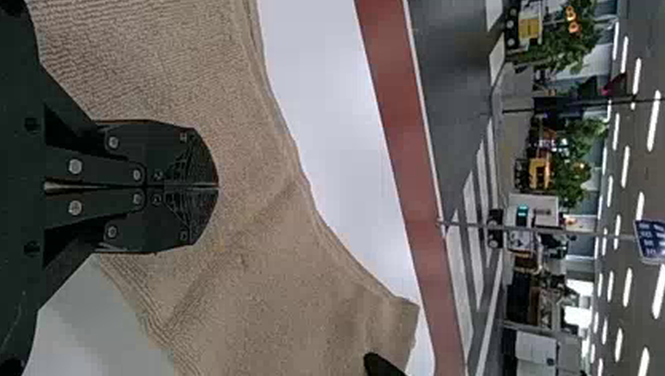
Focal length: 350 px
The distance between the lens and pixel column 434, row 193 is 342 centimetres.
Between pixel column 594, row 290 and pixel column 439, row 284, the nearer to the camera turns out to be pixel column 439, row 284.
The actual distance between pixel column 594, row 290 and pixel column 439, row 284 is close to 905 centimetres.
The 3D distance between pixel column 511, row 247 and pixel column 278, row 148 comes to 635 centimetres.
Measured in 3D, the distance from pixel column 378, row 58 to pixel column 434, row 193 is 161 centimetres.
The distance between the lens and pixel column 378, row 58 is 230 centimetres.
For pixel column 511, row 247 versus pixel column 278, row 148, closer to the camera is pixel column 278, row 148.
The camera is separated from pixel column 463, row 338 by 459 centimetres.
